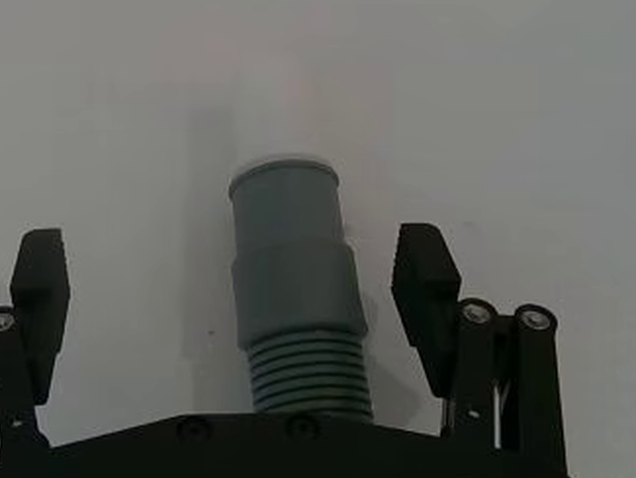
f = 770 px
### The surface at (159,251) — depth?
Looks like 190 millimeters.

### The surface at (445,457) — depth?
Looks like 116 millimeters.

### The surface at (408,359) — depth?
Looks like 186 millimeters.

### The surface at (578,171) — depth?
Looks like 212 millimeters.

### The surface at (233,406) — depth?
Looks like 179 millimeters.

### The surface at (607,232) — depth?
Looks like 206 millimeters.

